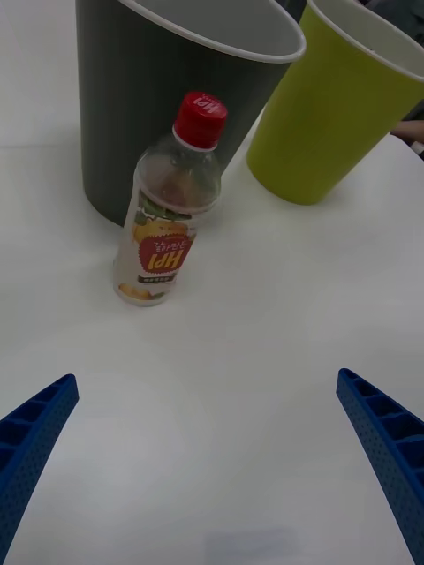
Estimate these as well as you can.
### Distance between the spot at pixel 397,170 and the spot at pixel 301,222 please
[cm] Just the number.
39.4

### The spot at pixel 151,135 further away than the spot at pixel 358,97?
no

### Can you estimate how far the spot at pixel 358,97 is from the spot at pixel 231,270 (cm)? Just the number.
25.8

### closer one? the spot at pixel 397,170 / the spot at pixel 80,421
spot at pixel 80,421

### Range to the spot at pixel 231,270 (cm)? Just the number.
43.6

### Work out how far the spot at pixel 217,437 is from the camera's viewpoint. [cm] Just the number.
31.5

